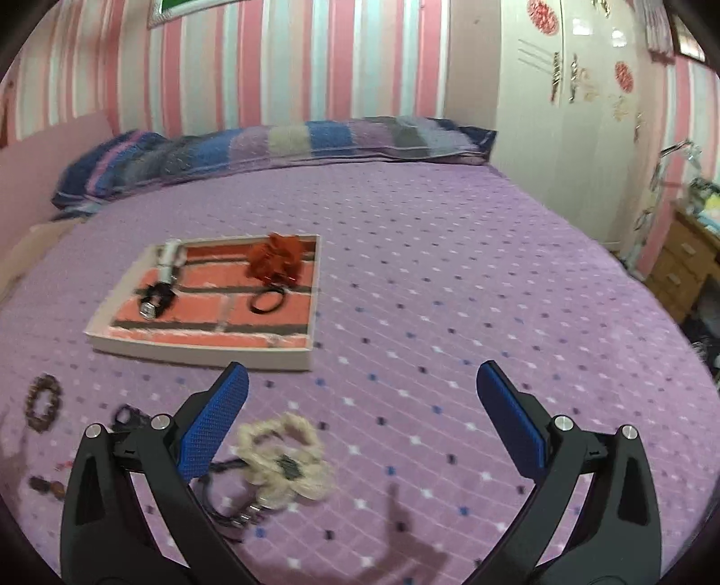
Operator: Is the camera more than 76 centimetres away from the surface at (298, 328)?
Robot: No
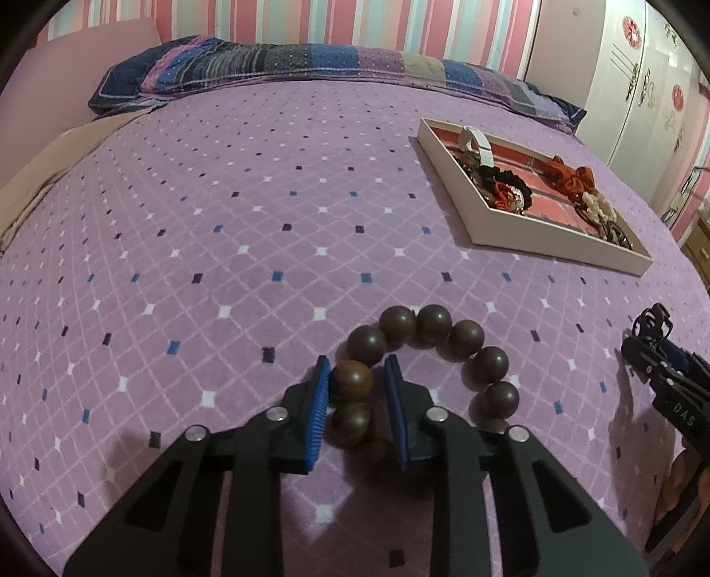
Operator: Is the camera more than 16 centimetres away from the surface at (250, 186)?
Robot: Yes
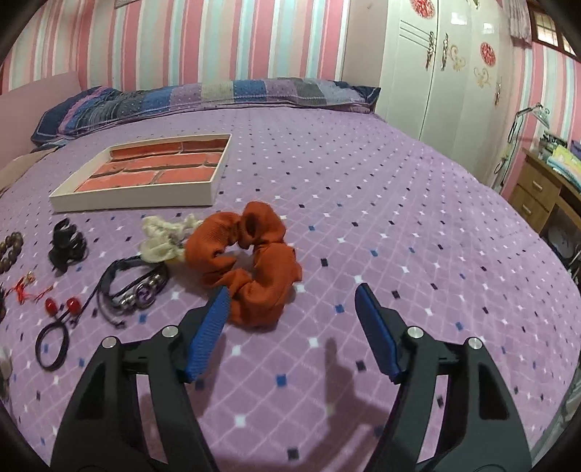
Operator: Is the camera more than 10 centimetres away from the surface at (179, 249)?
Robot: Yes
